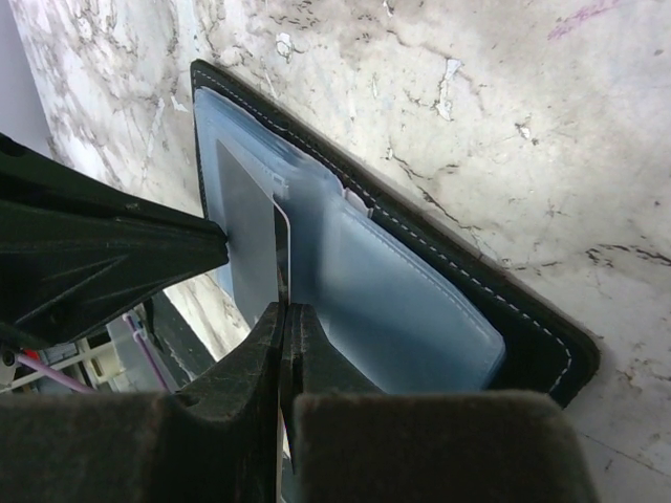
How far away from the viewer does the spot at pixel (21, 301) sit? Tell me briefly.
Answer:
15.4 cm, roughly.
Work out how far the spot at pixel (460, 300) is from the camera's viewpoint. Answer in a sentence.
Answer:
The depth is 10.0 cm.
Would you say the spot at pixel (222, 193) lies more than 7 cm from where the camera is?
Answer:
yes
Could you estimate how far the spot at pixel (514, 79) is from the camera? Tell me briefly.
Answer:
Around 8.2 cm.
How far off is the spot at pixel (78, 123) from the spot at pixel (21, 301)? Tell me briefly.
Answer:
Approximately 32.9 cm.
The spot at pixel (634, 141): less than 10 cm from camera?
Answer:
yes
